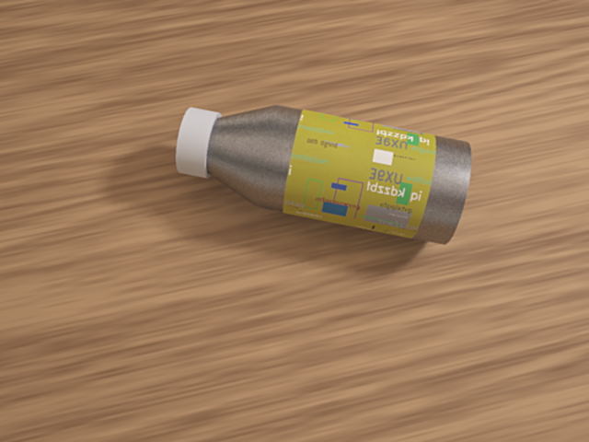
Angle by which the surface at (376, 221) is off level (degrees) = 75
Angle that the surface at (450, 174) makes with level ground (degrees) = 5
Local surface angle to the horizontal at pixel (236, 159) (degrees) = 42
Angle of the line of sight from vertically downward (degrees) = 18
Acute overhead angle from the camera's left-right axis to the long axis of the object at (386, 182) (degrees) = 12
